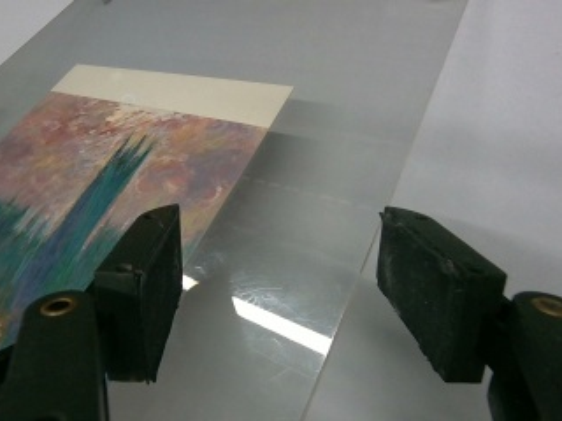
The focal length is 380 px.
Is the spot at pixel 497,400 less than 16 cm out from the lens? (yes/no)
Yes
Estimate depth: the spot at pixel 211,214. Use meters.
About 0.118 m
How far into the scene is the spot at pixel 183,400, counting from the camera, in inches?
About 5.0 in
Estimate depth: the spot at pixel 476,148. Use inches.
About 5.5 in
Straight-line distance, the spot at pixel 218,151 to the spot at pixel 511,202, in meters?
About 0.099 m
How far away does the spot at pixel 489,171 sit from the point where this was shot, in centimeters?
About 13.6 cm
